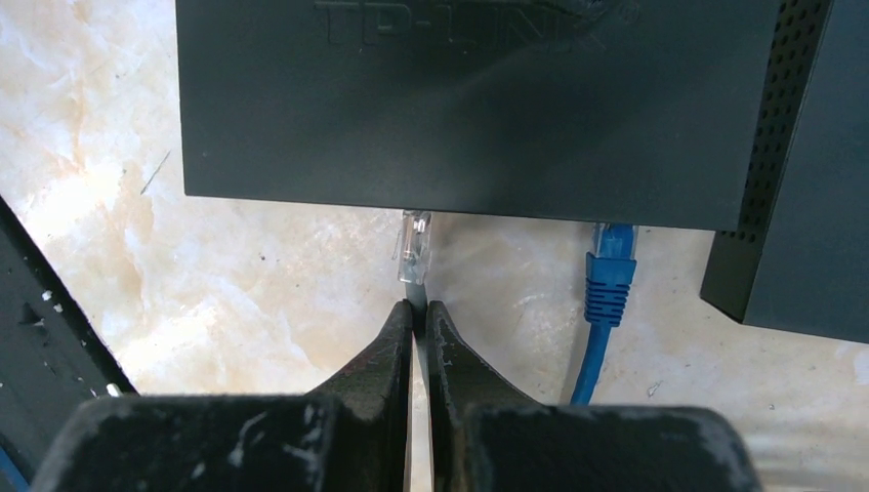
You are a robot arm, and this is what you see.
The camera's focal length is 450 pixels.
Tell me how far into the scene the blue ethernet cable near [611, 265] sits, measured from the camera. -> 0.133 metres.
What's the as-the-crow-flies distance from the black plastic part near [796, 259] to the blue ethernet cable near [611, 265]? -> 0.047 metres.
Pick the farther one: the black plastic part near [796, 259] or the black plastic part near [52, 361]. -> The black plastic part near [52, 361].
